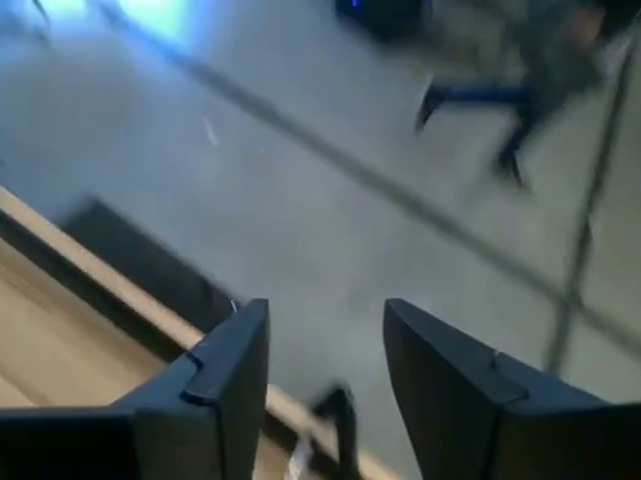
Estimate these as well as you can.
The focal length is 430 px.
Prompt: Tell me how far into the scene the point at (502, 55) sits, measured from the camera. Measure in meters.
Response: 2.8

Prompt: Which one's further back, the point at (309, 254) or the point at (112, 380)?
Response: point at (309, 254)

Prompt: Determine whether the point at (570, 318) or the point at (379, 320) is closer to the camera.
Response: point at (379, 320)

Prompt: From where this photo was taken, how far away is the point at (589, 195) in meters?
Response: 2.3

